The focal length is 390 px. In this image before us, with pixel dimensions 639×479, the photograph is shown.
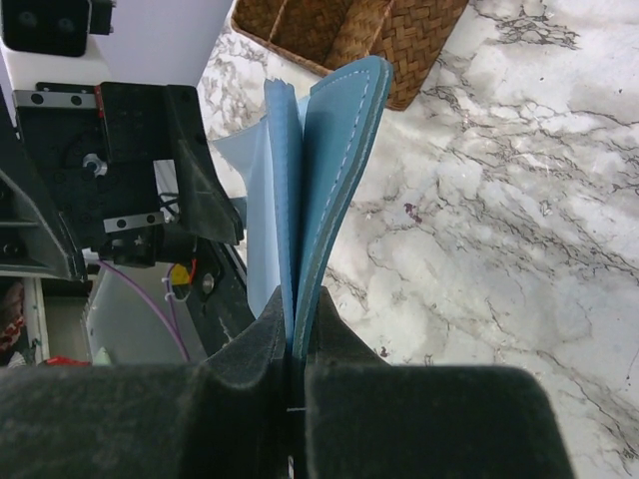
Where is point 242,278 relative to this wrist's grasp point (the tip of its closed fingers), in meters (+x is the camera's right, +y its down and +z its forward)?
(-0.105, 0.031, 0.390)

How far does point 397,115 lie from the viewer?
38.2 centimetres

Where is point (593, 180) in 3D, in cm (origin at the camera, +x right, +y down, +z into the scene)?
(18.3, -4.2, 26.1)

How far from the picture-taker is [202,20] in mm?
683

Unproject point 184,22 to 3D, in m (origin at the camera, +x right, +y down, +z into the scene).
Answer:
(-0.240, -0.382, 0.672)

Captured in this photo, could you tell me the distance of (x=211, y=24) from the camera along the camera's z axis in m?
0.695

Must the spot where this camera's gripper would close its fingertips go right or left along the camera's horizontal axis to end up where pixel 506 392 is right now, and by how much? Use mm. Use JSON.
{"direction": "right", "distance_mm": 21}

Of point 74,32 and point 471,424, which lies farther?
point 74,32

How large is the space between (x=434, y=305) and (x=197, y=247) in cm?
41.1

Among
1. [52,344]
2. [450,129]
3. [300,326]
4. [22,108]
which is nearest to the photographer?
[300,326]

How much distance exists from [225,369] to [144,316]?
76.0 cm

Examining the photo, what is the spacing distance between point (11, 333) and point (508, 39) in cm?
308.7

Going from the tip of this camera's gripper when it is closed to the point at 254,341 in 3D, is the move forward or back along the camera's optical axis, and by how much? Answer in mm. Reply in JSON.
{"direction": "back", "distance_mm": 59}

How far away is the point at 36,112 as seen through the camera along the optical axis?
0.748 ft

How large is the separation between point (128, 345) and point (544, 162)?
801mm

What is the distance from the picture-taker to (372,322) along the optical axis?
0.375m

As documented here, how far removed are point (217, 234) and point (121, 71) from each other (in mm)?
600

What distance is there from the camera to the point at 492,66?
0.318 meters

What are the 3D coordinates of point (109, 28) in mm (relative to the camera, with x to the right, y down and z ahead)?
(-133, -134, 242)

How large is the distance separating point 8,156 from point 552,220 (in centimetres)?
32.8

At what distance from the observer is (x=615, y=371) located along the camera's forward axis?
9.49 inches

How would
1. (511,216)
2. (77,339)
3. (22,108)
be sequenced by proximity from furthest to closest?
(77,339), (511,216), (22,108)

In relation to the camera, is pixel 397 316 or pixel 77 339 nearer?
pixel 397 316

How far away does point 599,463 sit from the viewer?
0.240 m

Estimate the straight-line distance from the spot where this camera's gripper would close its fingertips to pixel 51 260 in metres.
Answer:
0.128

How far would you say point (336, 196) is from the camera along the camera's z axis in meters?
0.082

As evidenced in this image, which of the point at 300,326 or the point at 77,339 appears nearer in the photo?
the point at 300,326
